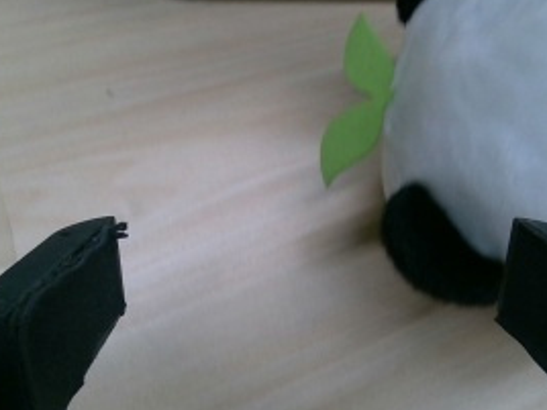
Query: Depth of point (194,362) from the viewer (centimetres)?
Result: 15.1 centimetres
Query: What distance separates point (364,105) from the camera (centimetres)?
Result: 16.2 centimetres
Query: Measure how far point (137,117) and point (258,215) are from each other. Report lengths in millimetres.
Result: 77 millimetres
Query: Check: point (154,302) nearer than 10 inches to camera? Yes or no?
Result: yes
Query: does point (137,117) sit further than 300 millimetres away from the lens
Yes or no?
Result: no
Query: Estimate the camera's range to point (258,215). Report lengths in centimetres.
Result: 18.4 centimetres
